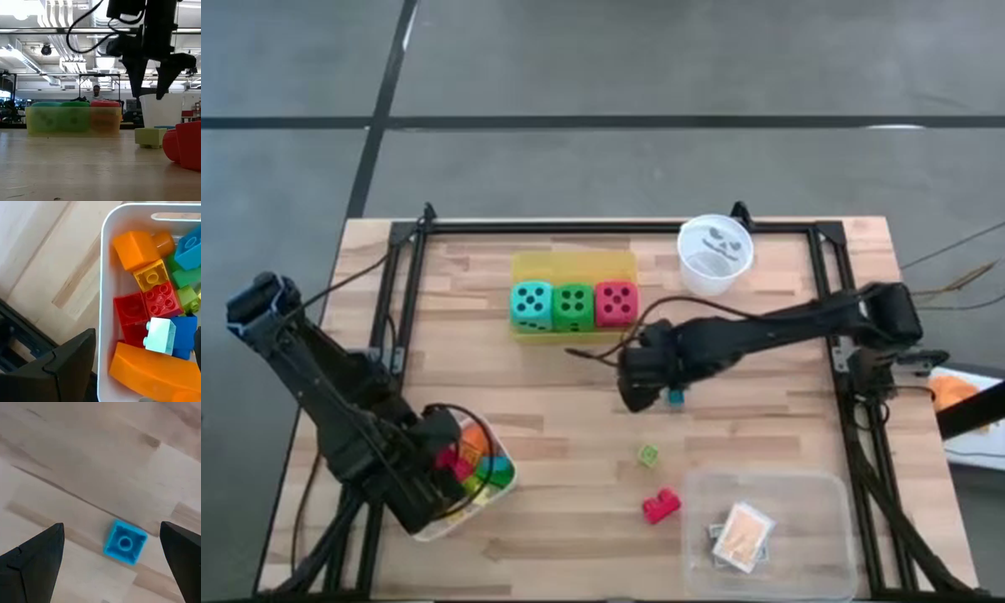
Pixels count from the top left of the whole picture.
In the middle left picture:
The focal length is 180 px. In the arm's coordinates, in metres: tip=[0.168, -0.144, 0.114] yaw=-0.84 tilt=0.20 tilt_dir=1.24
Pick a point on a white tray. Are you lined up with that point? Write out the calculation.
White tray: at (104, 285)
Going straight down, the gripper lands at: (144, 307)
Offset right in the image ≈ -0.035 m
Offset up in the image ≈ 0.025 m
Image right, in the arm's axes = (cos(yaw), sin(yaw)) = (cos(-0.84), sin(-0.84)) = (0.667, -0.745)
Image up, in the arm's axes = (-sin(yaw), cos(yaw)) = (0.745, 0.667)
Move = offset right × image right + offset up × image up = -0.035 × (0.667, -0.745) + 0.025 × (0.745, 0.667) = (-0.005, 0.043) m
New position = tip + move = (0.168, -0.144) + (-0.005, 0.043) = (0.163, -0.101) m
Distance to move = √((-0.005)² + 0.043²) = 0.043 m
Lined up (within 0.02 m)? 0.043 ≥ 0.02, so no
